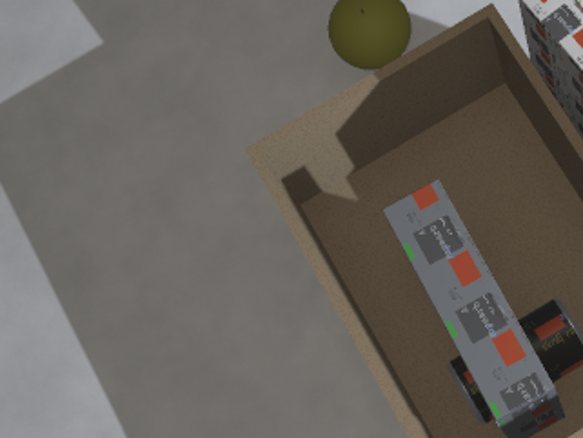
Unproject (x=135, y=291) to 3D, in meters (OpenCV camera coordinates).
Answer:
(-0.155, 0.072, 1.569)

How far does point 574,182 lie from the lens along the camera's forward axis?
1457 mm

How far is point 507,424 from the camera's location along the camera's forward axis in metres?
1.326

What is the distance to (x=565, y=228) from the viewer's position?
4.860 feet

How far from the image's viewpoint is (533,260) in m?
1.480

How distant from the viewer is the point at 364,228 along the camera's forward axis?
1527 mm

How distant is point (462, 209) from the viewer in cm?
151.0

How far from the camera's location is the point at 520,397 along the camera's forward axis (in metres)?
1.283

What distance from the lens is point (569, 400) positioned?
4.709 feet

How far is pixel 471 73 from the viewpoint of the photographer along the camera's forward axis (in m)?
1.473
